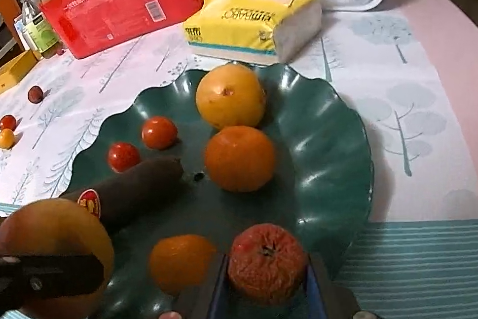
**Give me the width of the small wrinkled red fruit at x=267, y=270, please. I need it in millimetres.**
30mm

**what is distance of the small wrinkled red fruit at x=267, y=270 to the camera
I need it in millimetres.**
103mm

